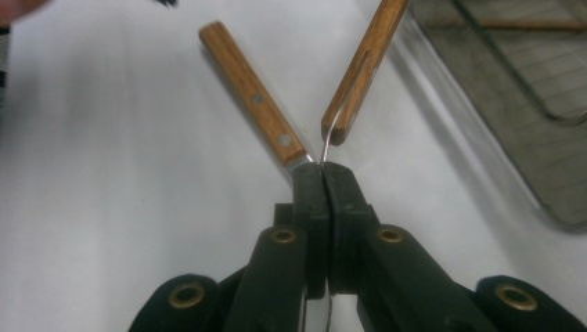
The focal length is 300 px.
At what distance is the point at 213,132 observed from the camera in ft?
0.510

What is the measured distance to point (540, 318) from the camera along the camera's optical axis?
50 millimetres

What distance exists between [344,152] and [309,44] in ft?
0.239

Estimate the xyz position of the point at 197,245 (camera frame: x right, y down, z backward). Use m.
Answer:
(-0.042, 0.035, -0.132)

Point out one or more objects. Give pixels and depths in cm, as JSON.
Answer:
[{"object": "knife", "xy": [252, 97], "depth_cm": 15.2}]

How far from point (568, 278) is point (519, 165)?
0.047 metres

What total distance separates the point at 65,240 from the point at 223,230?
0.074 metres

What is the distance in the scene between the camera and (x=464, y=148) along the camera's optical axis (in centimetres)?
14.1

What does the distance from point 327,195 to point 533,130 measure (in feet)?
0.305

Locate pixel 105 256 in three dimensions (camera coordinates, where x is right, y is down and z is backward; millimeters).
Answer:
(-83, 40, -133)

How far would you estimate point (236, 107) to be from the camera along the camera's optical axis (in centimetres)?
16.1

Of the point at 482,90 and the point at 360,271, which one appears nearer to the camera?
the point at 360,271

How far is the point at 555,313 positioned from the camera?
0.168ft

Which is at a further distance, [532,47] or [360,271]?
[532,47]

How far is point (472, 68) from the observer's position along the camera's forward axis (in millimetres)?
139

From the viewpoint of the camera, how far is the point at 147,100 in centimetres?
16.7

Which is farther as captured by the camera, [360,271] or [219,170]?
[219,170]

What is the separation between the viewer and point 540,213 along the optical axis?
4.95 inches
